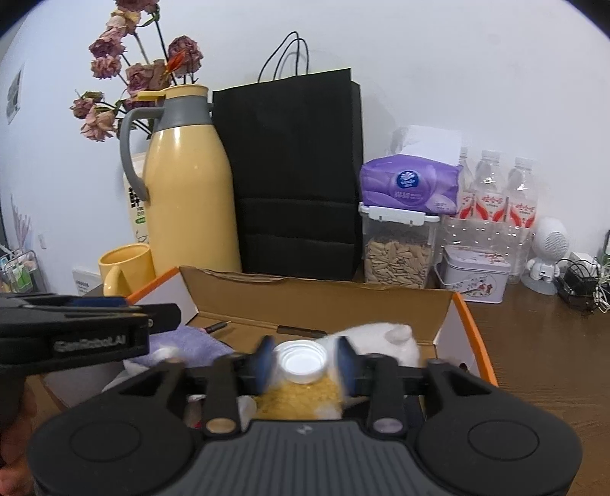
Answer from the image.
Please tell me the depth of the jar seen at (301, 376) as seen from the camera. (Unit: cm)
The range from the camera to the jar seen at (301, 376) is 15.4 cm.
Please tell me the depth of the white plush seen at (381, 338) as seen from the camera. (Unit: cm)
The range from the camera to the white plush seen at (381, 338) is 17.2 cm.
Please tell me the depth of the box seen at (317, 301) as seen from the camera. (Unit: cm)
The range from the camera to the box seen at (317, 301) is 30.1 cm.
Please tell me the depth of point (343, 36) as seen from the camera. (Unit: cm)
The range from the camera to point (343, 36) is 37.6 cm.
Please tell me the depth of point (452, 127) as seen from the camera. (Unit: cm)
The range from the camera to point (452, 127) is 39.2 cm.
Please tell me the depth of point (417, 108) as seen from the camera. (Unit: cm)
The range from the camera to point (417, 108) is 39.9 cm.
